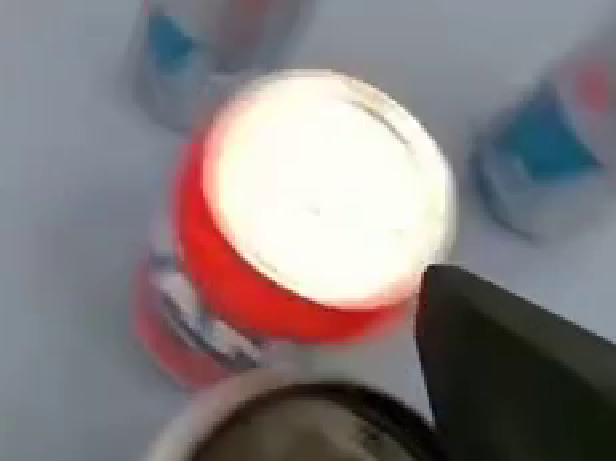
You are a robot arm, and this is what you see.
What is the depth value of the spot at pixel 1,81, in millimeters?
The camera is 309 millimeters from the spot at pixel 1,81.
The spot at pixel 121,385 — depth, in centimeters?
About 28.8 centimeters from the camera.
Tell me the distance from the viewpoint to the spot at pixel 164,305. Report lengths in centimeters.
Close to 24.3 centimeters.
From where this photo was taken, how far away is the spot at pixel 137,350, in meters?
It's about 0.293 meters away.
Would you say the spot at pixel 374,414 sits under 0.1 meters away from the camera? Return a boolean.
False
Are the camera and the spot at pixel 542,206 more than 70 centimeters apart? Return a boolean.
False
